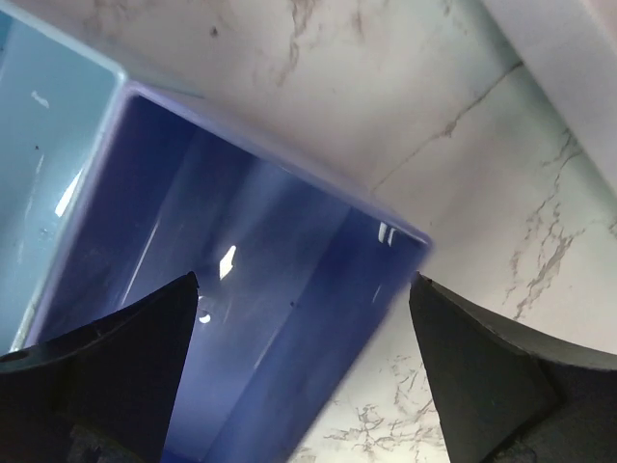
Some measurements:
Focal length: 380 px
<question>How far away does the purple-blue tray located at (241, 289) sit from the point where this was shot?</question>
<answer>Roughly 17 centimetres.</answer>
<question>Find out if point (62, 408) is farther than 10 centimetres from the camera
Answer yes or no.</question>
<answer>no</answer>
<question>What is the distance between the camera and point (65, 416)?</question>
<answer>About 7 centimetres.</answer>
<question>please estimate depth for point (152, 306)</question>
<answer>11 centimetres from the camera.</answer>
<question>How distant is the purple-blue tray located at (241, 289) from point (62, 408)?</question>
<answer>They're about 10 centimetres apart.</answer>
<question>Please identify which of point (41, 225) and point (151, 327) is nearest the camera.</question>
<answer>Pretty sure it's point (151, 327).</answer>
<question>Depth of point (369, 84) from the viewer?</question>
<answer>Somewhere near 14 centimetres.</answer>
<question>Quick sanity check: point (259, 301) more than 10 centimetres out from the camera? Answer yes or no.</question>
<answer>yes</answer>
